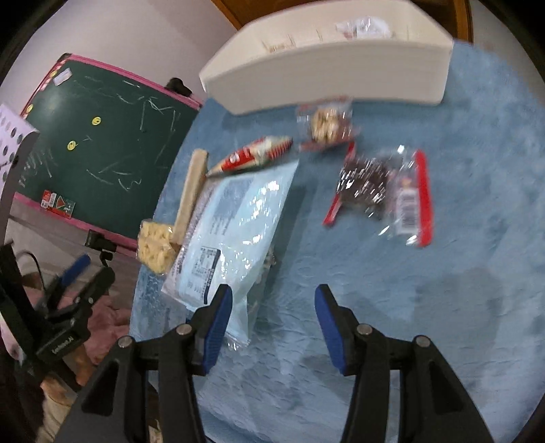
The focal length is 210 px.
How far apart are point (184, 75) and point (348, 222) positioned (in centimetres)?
112.6

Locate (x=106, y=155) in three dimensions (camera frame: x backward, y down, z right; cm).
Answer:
(-42.3, -22.6, -47.7)

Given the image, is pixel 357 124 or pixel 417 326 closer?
pixel 417 326

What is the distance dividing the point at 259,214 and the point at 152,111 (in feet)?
2.050

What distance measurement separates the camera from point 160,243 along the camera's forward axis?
222mm

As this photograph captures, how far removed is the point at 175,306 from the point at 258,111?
28.0 cm

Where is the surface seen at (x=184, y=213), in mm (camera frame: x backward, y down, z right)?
(-186, -21, -85)

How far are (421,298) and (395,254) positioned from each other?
0.040 meters

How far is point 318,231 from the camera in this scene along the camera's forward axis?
6.72 inches

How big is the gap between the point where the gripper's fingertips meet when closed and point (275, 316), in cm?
4.9

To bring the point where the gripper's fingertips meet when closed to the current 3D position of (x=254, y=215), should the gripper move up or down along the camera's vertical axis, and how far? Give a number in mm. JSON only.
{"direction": "up", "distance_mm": 51}

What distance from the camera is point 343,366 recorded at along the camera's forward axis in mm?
64

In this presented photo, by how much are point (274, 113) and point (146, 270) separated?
29.0 cm

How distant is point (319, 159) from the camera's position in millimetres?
190

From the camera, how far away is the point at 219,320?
0.091 metres

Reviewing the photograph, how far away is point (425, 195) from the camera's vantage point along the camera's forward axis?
0.440 feet

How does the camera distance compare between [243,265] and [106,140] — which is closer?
[243,265]

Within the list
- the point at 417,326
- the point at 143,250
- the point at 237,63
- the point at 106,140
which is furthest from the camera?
the point at 106,140

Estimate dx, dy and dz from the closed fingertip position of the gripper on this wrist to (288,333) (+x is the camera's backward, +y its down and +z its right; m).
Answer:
(-0.028, 0.044, 0.012)

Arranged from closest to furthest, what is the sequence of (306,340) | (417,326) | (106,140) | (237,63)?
(417,326) → (306,340) → (237,63) → (106,140)

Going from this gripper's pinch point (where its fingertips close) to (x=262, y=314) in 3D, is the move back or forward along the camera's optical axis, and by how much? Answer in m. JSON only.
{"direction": "forward", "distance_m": 0.043}

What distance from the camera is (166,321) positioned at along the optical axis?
22.4cm

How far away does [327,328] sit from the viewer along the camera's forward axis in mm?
89

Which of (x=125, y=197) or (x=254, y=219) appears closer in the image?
(x=254, y=219)

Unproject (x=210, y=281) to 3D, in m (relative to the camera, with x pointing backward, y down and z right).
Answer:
(-0.149, 0.035, -0.047)

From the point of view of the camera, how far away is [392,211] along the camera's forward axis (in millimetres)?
145
